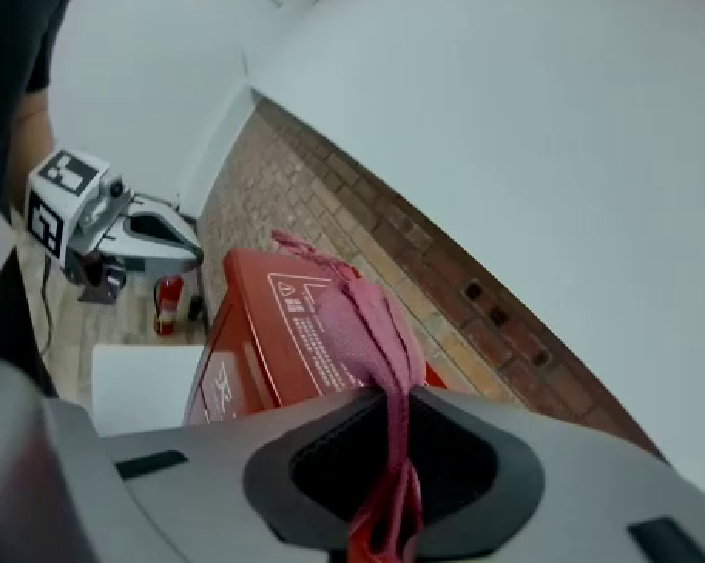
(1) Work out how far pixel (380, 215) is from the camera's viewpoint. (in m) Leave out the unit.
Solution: 0.652
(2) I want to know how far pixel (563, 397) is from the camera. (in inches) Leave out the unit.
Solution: 11.9
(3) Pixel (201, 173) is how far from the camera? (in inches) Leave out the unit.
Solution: 79.7
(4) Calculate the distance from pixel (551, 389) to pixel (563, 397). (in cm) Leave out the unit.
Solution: 2.9
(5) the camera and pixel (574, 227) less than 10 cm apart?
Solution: No.
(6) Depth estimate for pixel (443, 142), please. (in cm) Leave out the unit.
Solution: 38.6
